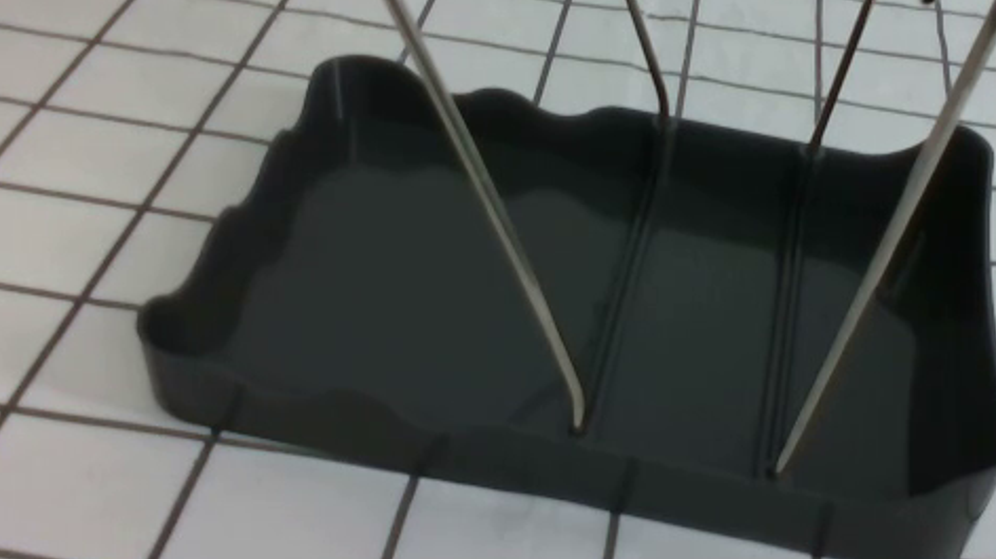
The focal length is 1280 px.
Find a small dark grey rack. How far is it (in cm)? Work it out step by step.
Pixel: (640, 313)
Edge pixels: (268, 152), (990, 178)
Apparent size = √((990 − 268)² + (178 − 152)²) = 722 px
True size ≈ 23.1 cm
Depth = focal length × true size ÷ apparent size = 1280 × 23.1 ÷ 722 = 41.0 cm
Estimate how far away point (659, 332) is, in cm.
38.1
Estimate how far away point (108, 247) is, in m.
0.374
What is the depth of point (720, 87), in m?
0.485
